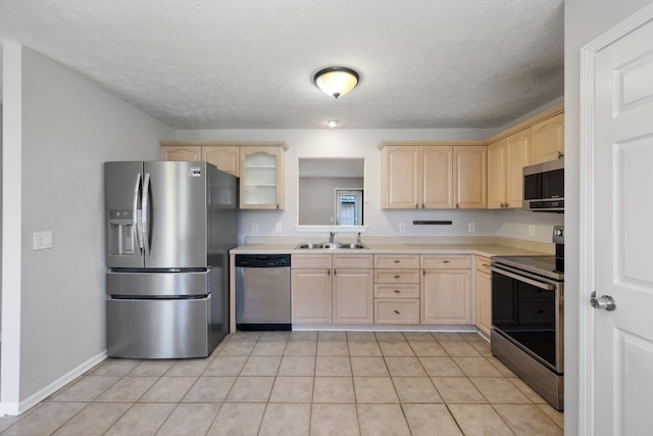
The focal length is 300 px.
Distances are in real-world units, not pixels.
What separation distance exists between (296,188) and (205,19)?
2.29 metres

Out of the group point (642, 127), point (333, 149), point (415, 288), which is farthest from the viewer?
point (333, 149)

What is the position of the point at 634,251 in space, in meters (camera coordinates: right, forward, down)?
(1.26, 1.21, 0.14)

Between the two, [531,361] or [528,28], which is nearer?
[528,28]

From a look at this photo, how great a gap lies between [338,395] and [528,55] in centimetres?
274

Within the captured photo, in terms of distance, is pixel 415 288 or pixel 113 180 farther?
pixel 415 288

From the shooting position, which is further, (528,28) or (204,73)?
(204,73)

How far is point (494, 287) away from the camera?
2637 mm

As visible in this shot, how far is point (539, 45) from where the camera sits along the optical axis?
1939mm

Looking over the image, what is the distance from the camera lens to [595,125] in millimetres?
1350

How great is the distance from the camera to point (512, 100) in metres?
2.88

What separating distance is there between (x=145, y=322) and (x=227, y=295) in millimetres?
768

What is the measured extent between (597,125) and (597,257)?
1.98 feet

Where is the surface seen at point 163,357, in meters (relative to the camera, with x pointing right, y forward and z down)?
(-1.42, 2.58, 1.22)

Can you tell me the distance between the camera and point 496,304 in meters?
2.59

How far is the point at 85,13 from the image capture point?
5.40 ft

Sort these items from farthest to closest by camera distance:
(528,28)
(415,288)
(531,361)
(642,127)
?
1. (415,288)
2. (531,361)
3. (528,28)
4. (642,127)

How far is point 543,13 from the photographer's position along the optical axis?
5.40 feet

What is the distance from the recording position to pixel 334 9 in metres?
1.61

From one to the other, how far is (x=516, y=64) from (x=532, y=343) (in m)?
2.05

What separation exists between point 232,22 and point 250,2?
22 centimetres

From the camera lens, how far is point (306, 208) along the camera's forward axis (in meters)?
3.86

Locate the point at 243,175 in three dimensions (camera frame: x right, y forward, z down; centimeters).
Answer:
(-100, 356, -52)
